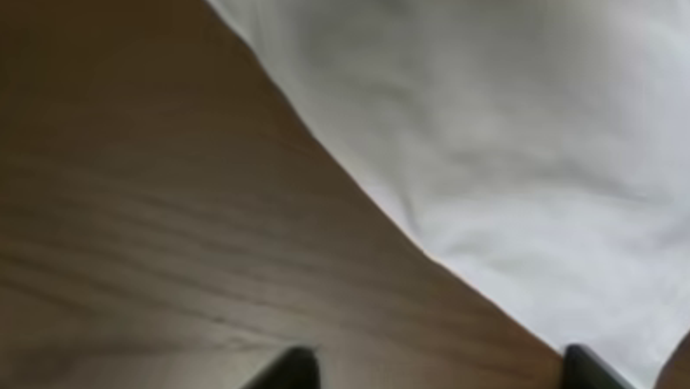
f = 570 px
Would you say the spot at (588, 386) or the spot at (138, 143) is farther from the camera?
the spot at (138, 143)
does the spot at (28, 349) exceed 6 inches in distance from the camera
yes
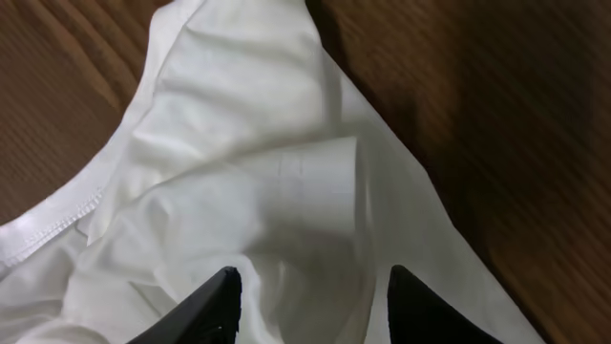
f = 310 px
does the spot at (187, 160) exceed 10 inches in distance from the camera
no
